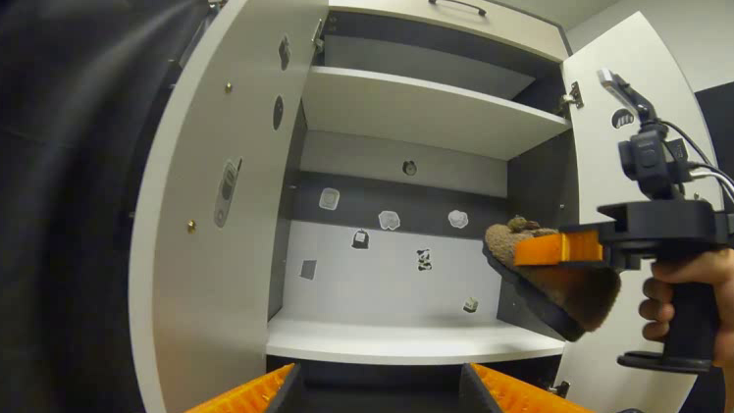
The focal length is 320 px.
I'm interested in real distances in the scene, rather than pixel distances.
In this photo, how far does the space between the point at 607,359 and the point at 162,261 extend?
47.8 cm

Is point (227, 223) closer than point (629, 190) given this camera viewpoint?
Yes

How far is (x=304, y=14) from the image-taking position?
0.302m

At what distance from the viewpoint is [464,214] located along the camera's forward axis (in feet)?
2.140

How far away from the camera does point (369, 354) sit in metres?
0.351

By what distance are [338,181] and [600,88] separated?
1.752 feet

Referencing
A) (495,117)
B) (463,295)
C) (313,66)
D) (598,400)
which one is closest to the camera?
(598,400)

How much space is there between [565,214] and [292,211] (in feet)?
1.665

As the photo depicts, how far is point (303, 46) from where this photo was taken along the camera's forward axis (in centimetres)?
34.5

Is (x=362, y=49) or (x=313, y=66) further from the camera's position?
(x=362, y=49)

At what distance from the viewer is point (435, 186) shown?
0.653 m

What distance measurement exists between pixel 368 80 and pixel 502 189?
1.369 ft

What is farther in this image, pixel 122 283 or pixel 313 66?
pixel 122 283

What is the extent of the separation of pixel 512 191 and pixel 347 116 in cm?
40.2

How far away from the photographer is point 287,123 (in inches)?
13.50

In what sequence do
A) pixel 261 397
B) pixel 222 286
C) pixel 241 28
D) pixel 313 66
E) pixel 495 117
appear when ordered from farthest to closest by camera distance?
pixel 495 117
pixel 313 66
pixel 222 286
pixel 241 28
pixel 261 397

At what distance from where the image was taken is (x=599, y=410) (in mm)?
239

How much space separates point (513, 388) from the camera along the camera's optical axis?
0.099 metres

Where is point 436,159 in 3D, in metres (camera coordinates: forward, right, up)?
(0.661, 0.149, 0.117)

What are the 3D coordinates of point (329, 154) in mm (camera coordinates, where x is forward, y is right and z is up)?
(639, -78, 123)

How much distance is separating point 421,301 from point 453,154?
0.369 m

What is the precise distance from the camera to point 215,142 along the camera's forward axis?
16.6 centimetres

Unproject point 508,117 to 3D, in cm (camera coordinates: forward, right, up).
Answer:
(49.2, 24.6, 18.3)
